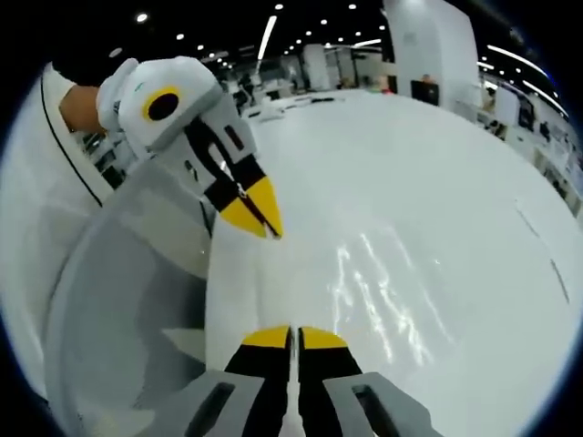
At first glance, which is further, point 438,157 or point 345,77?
point 345,77

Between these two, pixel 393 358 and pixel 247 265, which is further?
pixel 247 265

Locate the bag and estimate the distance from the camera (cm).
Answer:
(383, 296), 17.3 cm

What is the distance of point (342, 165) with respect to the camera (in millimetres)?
358

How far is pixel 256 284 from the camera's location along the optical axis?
21.4 cm

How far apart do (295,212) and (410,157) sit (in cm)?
29.8

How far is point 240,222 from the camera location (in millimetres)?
152

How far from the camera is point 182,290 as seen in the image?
237mm

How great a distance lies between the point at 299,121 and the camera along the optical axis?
65.6 cm

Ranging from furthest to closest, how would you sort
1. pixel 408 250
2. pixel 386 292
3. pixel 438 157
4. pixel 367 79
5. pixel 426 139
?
pixel 367 79
pixel 426 139
pixel 438 157
pixel 408 250
pixel 386 292

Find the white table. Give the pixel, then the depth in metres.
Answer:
[437, 182], 0.274 metres

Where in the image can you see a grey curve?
(118, 291)

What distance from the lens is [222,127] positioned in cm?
13.3

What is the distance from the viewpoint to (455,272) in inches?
6.38

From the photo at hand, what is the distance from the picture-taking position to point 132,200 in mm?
223

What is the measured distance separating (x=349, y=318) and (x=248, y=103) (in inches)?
210.45

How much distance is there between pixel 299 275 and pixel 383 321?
10.4 cm

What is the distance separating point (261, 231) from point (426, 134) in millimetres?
612

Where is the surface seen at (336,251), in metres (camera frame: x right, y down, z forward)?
(0.052, 0.023, 0.223)

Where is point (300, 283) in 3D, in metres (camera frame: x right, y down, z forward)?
(0.009, 0.055, 0.204)
